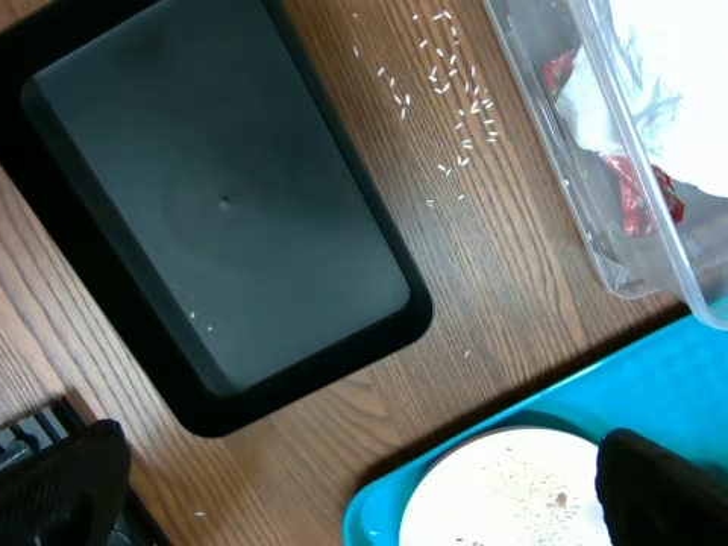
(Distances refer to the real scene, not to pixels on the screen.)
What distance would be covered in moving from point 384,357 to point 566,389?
0.145 meters

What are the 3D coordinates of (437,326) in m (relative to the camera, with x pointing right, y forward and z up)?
(0.053, 0.359, -0.039)

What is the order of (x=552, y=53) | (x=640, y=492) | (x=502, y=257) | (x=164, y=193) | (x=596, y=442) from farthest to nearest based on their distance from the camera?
1. (x=596, y=442)
2. (x=502, y=257)
3. (x=164, y=193)
4. (x=552, y=53)
5. (x=640, y=492)

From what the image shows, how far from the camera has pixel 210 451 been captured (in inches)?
14.68

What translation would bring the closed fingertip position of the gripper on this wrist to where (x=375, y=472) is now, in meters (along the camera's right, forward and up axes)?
(0.009, 0.289, -0.122)

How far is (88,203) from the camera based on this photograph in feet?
1.073

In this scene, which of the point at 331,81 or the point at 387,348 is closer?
the point at 331,81

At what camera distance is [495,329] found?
1.187ft

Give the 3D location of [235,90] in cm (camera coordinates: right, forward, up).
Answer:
(-8.2, 31.4, 11.7)

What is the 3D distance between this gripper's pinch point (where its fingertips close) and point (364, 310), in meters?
0.257

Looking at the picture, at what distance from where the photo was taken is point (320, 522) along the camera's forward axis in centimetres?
39.2

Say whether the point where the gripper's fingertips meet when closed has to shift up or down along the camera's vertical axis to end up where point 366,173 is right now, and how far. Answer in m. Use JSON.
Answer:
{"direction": "up", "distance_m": 0.100}

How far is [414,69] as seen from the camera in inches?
12.52

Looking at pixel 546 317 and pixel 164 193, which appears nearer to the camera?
pixel 164 193

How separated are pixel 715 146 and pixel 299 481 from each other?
37.1 centimetres

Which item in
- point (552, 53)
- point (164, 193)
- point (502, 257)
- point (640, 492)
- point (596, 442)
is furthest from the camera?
point (596, 442)

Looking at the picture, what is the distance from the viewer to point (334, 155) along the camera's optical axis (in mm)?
327

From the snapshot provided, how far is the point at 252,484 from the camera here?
0.381 meters

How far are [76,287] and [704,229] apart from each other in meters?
0.442

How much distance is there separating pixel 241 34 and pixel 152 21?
55 mm

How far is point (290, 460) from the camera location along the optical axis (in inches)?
14.88

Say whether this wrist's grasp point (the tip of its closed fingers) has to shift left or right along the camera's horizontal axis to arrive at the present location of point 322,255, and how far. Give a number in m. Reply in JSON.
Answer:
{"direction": "left", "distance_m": 0.028}

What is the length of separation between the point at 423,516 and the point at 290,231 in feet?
0.799

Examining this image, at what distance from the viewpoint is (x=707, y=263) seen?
35.0cm

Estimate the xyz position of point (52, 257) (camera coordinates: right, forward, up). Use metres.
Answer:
(-0.213, 0.335, 0.011)

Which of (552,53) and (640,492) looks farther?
(552,53)

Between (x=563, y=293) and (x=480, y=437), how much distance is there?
0.124 meters
